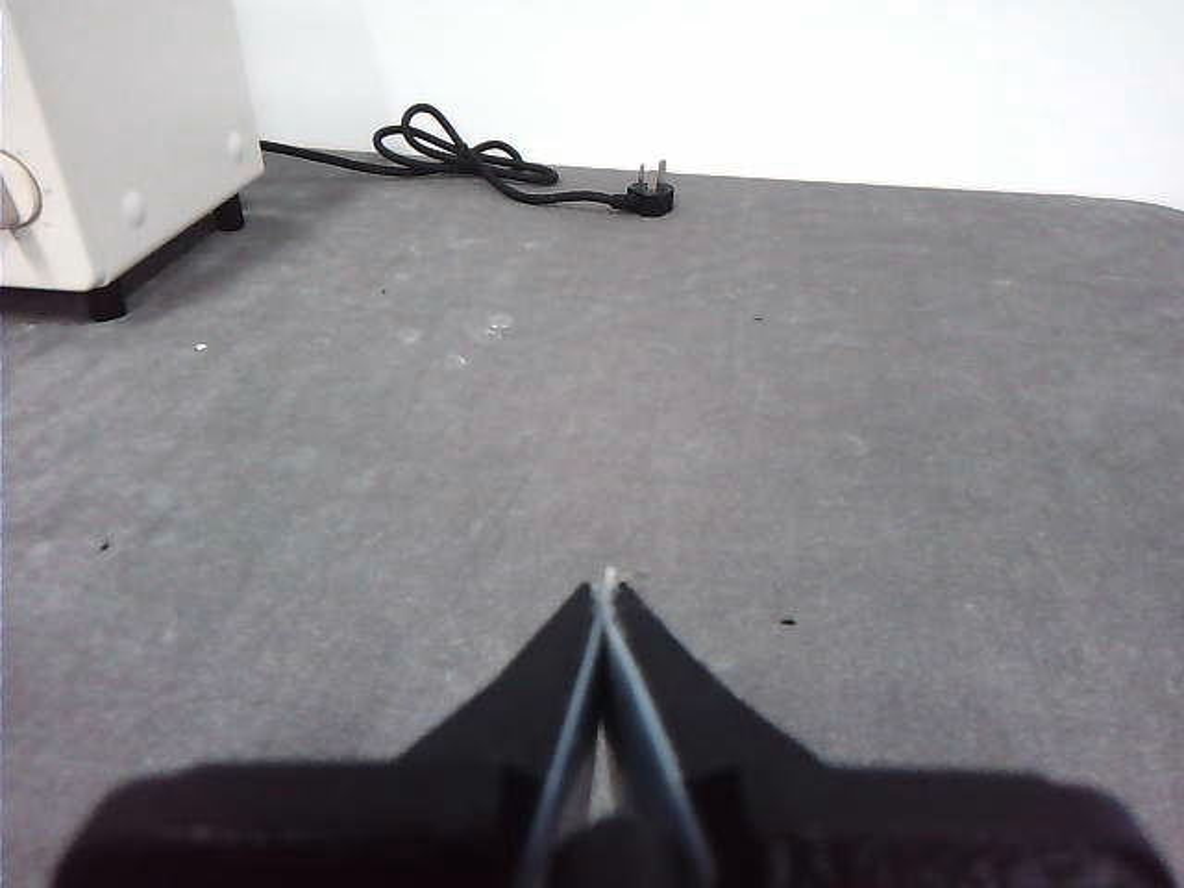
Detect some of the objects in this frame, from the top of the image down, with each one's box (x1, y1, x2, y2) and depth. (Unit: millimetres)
white metal appliance: [0, 0, 263, 320], 433 mm
black power cord: [261, 104, 673, 216], 699 mm

